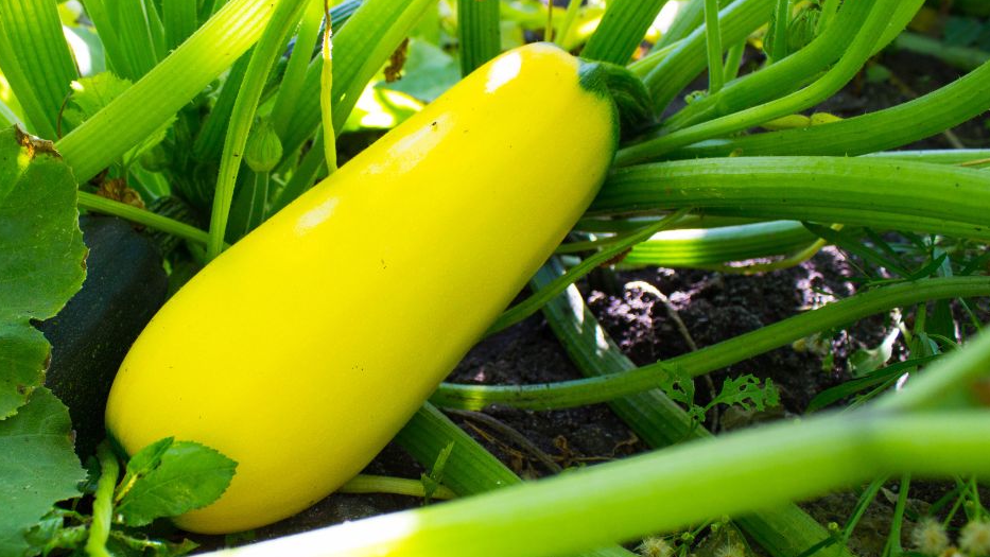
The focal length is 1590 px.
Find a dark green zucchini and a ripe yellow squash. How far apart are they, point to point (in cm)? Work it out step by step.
Dark green zucchini: at (103, 321), depth ≈ 68.8 cm
Ripe yellow squash: at (366, 288), depth ≈ 63.9 cm
Difference across the image ≈ 11.5 cm
Depth difference = 68.8 - 63.9 = 4.9 cm
Distance = √(difference across the image² + depth difference²) = √(11.5² + 4.9²) = 12.5 cm
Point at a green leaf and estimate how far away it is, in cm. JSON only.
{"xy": [177, 484], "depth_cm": 58.8}
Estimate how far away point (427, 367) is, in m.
0.653
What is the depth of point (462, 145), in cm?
66.1
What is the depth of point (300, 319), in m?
0.636
